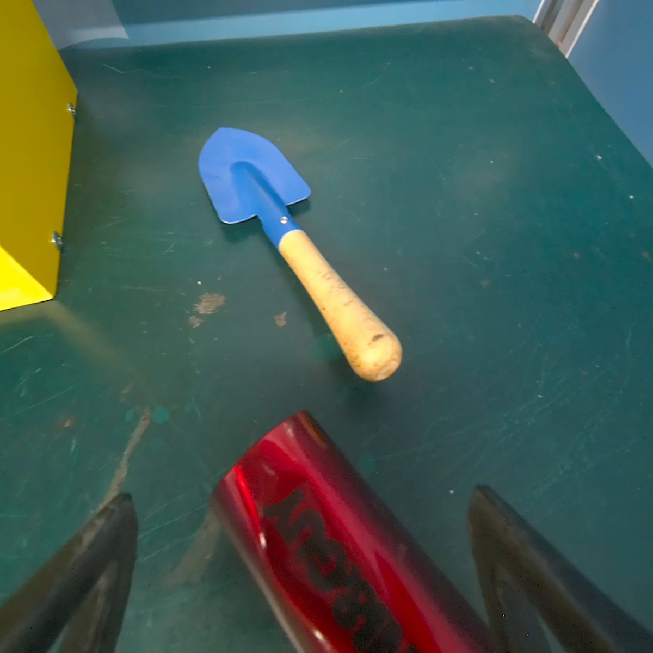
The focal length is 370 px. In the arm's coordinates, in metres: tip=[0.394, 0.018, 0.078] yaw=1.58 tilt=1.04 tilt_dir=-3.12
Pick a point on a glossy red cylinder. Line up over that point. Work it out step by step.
Glossy red cylinder: pixel (323, 537)
Spot straight below the gripper: (292, 515)
Gap right in the image ≈ 0.010 m
Gap up in the image ≈ -0.006 m
Image right, in the arm's axes = (cos(yaw), sin(yaw)) = (cos(1.58), sin(1.58)) = (-0.009, 1.000)
Image up, in the arm's axes = (-sin(yaw), cos(yaw)) = (-1.000, -0.009)
Move = gap right × image right + gap up × image up = 0.010 × (-0.009, 1.000) + (-0.006) × (-1.000, -0.009) = (0.006, 0.010) m
Goal = tip + move = (0.394, 0.018) + (0.006, 0.010) = (0.400, 0.028) m
Length of the move = √(0.006² + 0.010²) = 0.012 m
Already lined up (within 0.02 m)? 0.012 < 0.02, so yes
